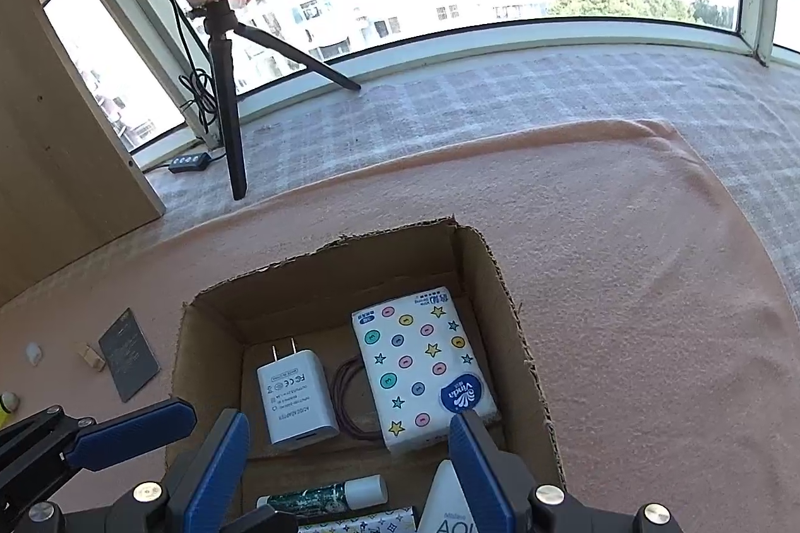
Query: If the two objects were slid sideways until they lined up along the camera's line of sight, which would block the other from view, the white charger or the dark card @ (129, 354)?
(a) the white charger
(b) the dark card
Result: a
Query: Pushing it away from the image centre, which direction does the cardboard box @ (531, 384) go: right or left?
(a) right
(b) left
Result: a
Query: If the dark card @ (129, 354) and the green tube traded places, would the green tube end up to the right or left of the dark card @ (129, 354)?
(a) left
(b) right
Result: a
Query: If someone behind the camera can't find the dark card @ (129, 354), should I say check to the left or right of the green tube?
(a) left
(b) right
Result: a
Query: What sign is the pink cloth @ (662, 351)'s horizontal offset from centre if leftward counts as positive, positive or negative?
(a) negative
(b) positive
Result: a
